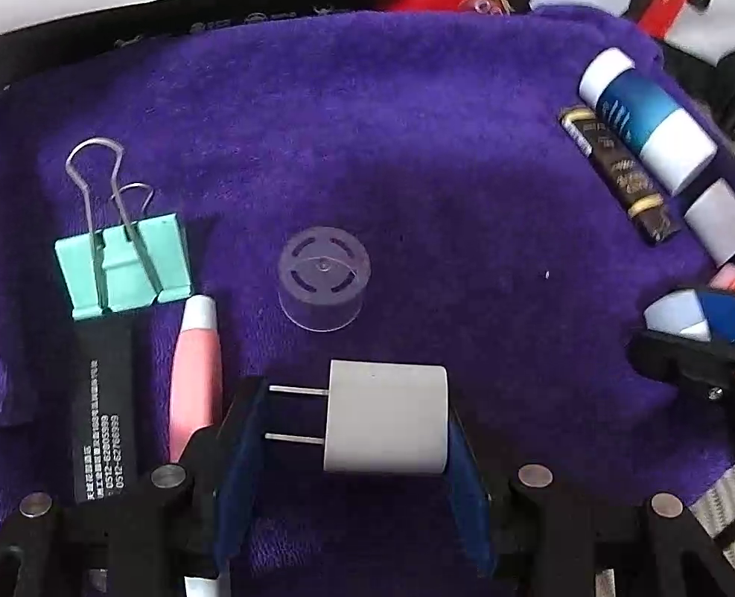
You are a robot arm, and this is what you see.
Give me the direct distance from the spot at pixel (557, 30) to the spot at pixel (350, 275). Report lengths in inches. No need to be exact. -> 7 inches.
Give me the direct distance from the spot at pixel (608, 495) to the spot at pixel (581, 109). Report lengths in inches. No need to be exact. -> 7 inches.
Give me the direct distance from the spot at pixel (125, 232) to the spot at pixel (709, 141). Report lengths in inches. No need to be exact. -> 10 inches.
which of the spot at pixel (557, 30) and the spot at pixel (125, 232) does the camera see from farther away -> The spot at pixel (557, 30).
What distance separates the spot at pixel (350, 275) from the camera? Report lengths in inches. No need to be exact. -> 5 inches.
